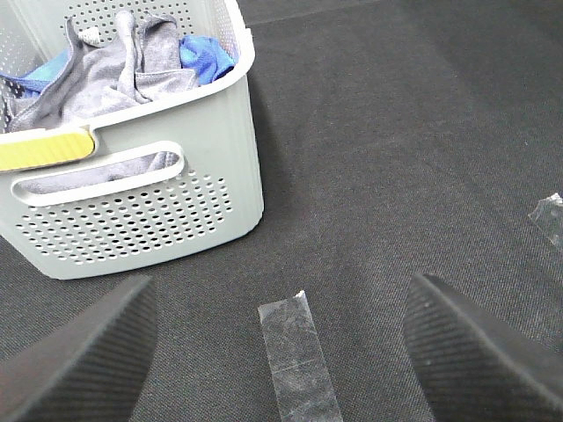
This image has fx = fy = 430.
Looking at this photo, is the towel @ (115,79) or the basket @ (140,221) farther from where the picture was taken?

towel

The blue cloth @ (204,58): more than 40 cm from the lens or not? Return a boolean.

True

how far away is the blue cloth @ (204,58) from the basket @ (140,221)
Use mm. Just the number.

225

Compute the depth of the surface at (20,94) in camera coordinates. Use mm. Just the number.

485

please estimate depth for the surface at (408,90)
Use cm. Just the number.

55.7

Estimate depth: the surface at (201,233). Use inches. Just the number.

15.8

